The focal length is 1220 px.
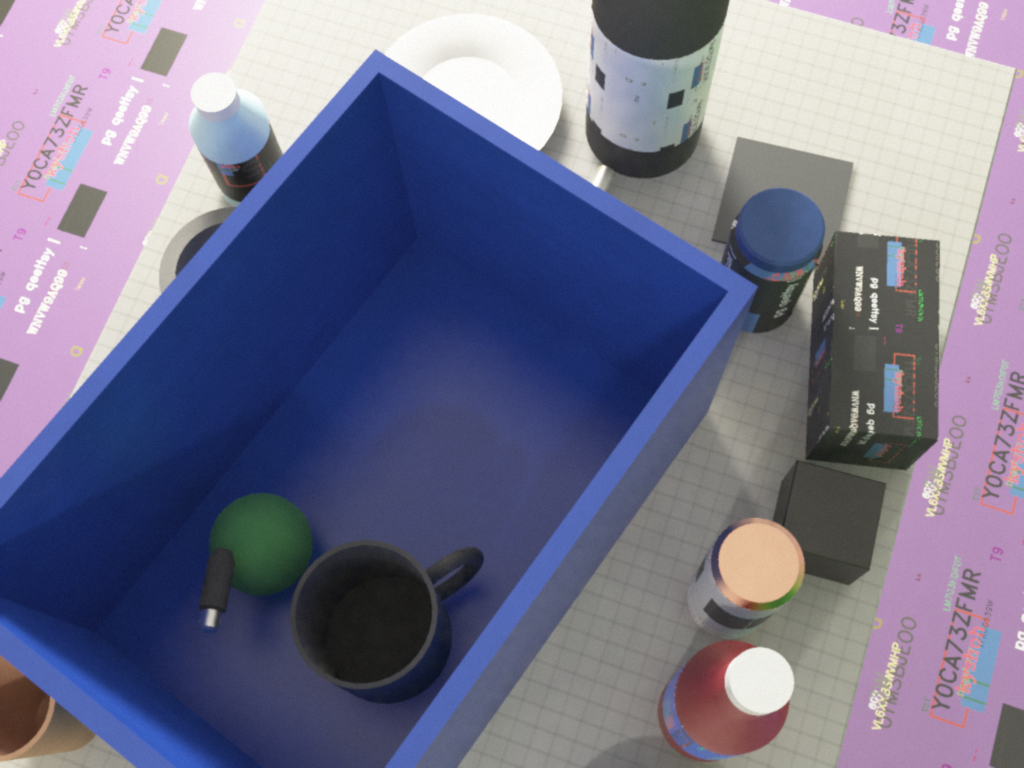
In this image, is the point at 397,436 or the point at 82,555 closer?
the point at 82,555

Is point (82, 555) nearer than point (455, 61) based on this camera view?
Yes

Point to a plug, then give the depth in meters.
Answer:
(216, 589), 0.745 meters

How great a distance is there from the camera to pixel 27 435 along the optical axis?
1.534 m

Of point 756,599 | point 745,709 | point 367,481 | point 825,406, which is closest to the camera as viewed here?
point 745,709

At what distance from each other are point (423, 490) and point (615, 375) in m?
0.158

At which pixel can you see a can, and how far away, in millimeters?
(745, 578), 685 millimeters

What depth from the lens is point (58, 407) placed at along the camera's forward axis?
5.069ft

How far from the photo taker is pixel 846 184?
35.76 inches

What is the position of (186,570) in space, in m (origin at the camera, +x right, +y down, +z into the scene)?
(-0.222, 0.127, 0.829)

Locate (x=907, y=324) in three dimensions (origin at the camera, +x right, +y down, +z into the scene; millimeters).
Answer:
(258, -39, 794)

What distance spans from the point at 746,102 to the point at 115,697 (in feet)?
2.036

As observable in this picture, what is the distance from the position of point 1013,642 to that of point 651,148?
2.826 feet

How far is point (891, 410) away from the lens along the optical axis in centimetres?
77.6

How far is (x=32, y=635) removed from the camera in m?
0.636

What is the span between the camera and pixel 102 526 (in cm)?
73.4

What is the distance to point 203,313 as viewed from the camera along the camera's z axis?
0.688 meters

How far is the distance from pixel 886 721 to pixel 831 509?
28.50 inches

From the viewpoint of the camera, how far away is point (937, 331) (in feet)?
2.598
